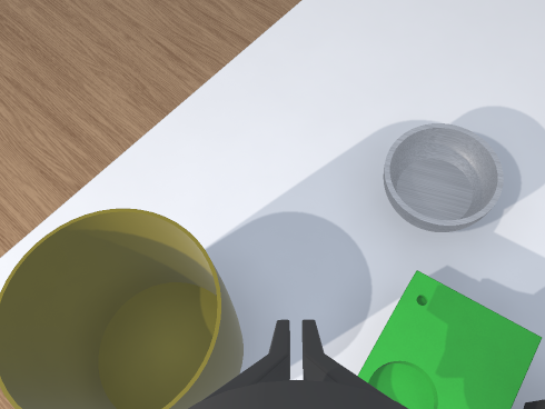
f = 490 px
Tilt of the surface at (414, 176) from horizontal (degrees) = 0 degrees
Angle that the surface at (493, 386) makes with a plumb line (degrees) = 90 degrees
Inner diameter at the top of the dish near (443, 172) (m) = 0.066 m
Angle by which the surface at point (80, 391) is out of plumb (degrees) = 4 degrees
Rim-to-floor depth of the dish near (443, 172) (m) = 0.026 m
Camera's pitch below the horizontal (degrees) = 63 degrees
